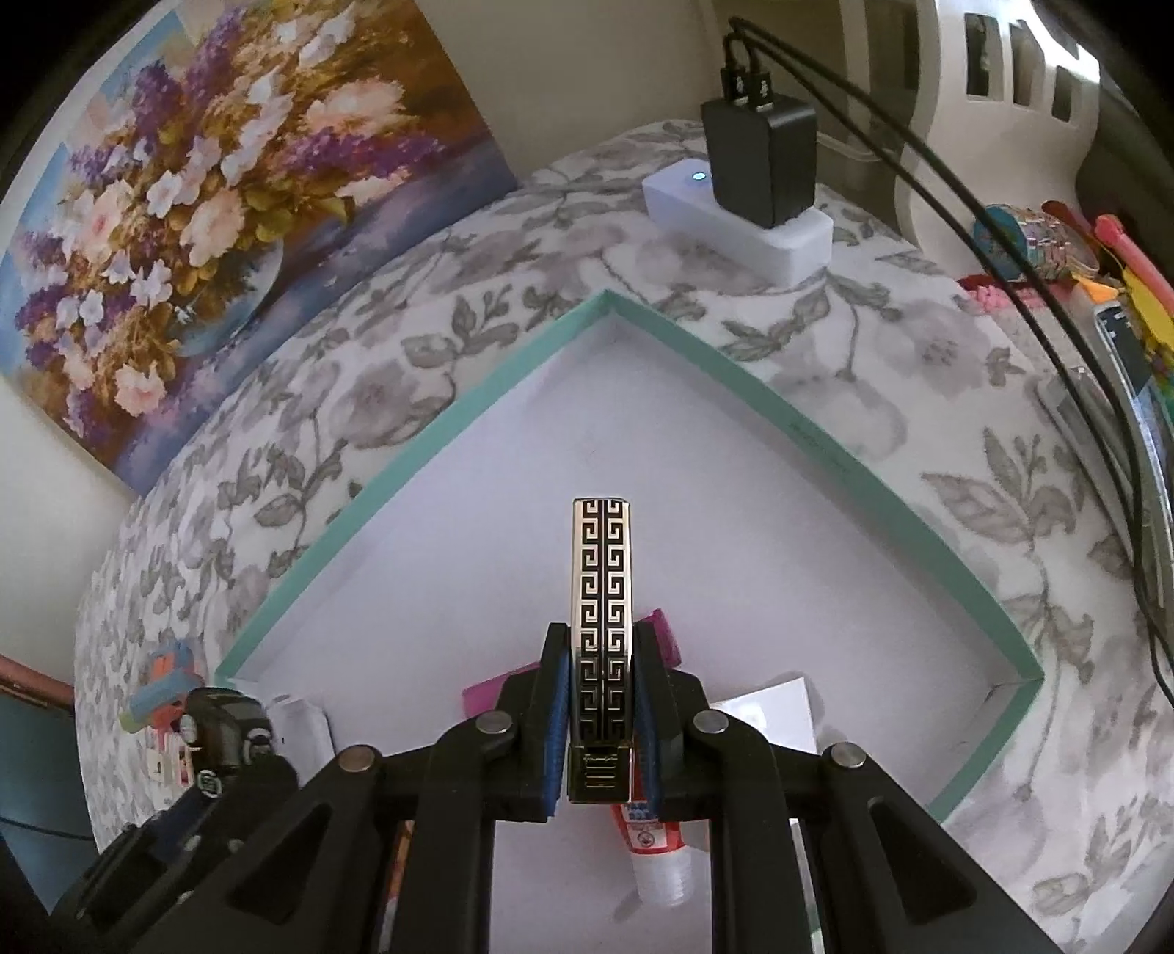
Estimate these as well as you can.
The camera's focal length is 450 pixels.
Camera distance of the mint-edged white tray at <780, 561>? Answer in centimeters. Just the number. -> 14.8
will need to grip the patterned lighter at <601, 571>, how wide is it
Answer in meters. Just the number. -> 0.015
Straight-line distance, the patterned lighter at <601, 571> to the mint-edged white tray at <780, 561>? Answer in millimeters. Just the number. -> 72
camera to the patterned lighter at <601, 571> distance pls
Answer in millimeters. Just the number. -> 113
